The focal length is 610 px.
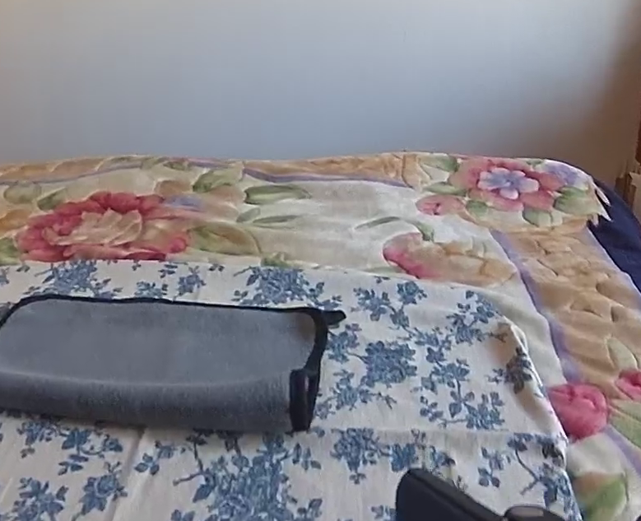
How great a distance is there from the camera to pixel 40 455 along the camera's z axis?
35.7 cm

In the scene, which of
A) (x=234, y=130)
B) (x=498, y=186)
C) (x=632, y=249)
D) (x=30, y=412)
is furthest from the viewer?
(x=234, y=130)

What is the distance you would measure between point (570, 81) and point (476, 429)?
153.8 cm

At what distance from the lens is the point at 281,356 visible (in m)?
0.48

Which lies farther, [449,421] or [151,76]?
[151,76]

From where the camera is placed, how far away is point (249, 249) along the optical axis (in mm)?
760

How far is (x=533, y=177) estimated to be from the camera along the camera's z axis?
98.8 centimetres

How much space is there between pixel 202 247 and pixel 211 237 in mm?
27

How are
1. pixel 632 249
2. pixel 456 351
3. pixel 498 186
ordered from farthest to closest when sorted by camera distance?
pixel 498 186 → pixel 632 249 → pixel 456 351

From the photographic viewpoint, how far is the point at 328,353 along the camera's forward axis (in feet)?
1.65

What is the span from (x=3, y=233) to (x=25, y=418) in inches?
19.43

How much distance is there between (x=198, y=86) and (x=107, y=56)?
0.951 ft

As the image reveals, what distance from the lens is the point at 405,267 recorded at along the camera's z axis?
2.322 feet

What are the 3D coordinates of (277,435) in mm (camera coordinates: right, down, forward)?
(-27, 117, 398)

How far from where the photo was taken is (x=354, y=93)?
1.70 meters

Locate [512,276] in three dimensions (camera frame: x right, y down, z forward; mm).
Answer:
(230, 15, 703)

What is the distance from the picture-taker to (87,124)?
1745 mm

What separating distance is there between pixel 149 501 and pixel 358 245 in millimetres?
477

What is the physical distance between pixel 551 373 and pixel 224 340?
0.30 meters

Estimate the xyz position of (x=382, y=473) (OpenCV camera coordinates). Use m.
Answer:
(0.043, 0.133, 0.371)

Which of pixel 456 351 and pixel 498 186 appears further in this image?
pixel 498 186

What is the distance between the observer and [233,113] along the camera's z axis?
1732mm

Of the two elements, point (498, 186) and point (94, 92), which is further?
point (94, 92)
